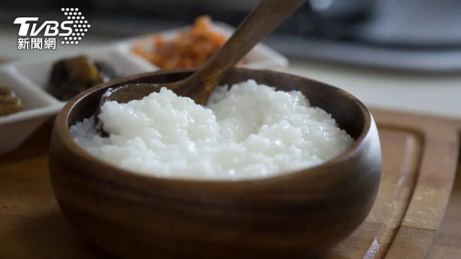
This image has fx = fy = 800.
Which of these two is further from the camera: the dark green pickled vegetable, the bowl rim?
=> The dark green pickled vegetable is the more distant one.
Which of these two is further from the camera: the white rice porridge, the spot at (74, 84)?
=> The spot at (74, 84) is the more distant one.
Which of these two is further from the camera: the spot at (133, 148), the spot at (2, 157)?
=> The spot at (2, 157) is the more distant one.
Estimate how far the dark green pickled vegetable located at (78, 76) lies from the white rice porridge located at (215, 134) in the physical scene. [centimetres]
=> approx 14.5 centimeters
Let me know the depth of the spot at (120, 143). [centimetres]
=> The spot at (120, 143) sits about 35.6 centimeters away.
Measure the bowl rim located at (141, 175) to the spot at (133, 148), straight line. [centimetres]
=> I'd say 2.3 centimeters.
